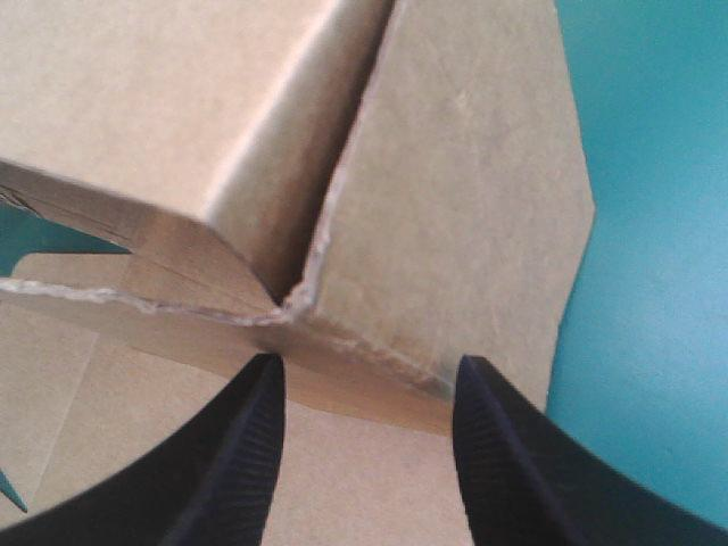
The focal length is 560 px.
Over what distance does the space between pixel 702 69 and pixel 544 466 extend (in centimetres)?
23.0

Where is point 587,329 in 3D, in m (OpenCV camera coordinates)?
(0.094, 0.035, 0.238)

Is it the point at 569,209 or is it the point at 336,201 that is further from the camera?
the point at 569,209

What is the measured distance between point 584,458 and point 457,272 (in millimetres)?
54

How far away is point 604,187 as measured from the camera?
249 millimetres

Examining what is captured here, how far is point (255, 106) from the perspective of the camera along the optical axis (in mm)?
74

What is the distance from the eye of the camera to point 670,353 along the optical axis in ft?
0.728

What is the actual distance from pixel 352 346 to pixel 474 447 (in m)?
0.030

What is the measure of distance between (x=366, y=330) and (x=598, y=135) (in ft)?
0.663

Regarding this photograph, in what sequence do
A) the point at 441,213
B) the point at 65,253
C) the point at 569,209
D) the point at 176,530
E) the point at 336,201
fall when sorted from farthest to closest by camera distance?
the point at 65,253
the point at 569,209
the point at 441,213
the point at 336,201
the point at 176,530

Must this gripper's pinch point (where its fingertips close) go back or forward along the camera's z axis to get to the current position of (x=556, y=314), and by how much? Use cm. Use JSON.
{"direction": "forward", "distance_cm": 10.7}

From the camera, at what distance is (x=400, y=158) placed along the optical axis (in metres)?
0.097

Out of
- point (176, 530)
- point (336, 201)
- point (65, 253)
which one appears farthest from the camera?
point (65, 253)

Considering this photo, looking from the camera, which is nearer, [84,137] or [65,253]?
[84,137]

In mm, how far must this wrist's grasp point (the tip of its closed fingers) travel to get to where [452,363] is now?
23

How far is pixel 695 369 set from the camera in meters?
0.217

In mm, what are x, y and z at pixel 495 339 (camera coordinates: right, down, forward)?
(38, 27, 162)

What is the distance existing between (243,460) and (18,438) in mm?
376

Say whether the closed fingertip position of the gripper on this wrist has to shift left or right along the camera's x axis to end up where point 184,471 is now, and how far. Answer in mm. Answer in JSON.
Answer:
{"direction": "left", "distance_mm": 25}

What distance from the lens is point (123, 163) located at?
78 mm

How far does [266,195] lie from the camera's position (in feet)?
0.251

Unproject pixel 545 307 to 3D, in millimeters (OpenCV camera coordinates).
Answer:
(69, 23, 212)

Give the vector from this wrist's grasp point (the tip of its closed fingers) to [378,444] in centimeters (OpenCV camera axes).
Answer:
(0.6, 5.9, 13.9)

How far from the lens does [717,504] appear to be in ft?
0.666

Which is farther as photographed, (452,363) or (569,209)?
(569,209)

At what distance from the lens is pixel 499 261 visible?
6.05 inches

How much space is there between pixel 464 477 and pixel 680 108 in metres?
0.205
